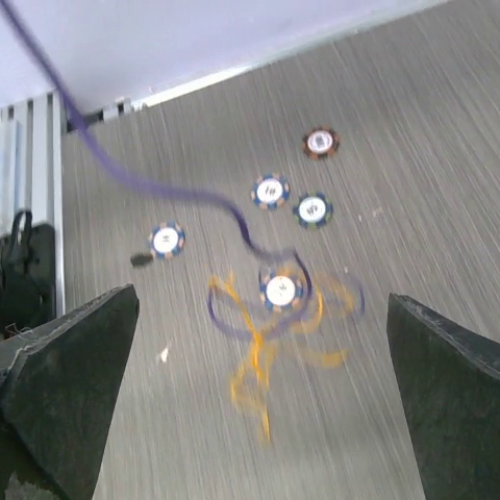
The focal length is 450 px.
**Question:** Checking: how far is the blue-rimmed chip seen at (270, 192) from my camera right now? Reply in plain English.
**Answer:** I'd say 18.6 inches.

